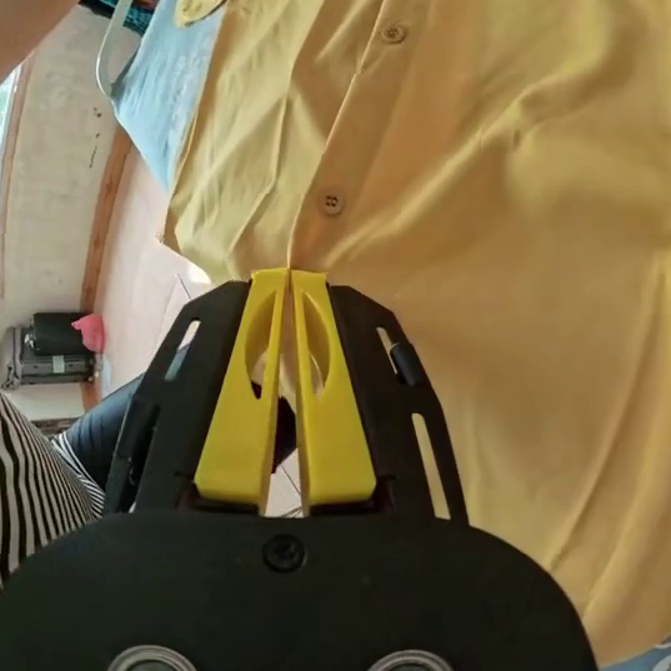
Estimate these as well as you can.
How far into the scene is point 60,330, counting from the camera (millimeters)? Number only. 2451
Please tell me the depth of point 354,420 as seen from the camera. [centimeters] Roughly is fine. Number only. 8
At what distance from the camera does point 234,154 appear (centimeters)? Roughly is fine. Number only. 29
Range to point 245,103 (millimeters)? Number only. 288
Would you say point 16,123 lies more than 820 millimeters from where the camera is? Yes.
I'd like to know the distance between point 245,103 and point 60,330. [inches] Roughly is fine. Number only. 124
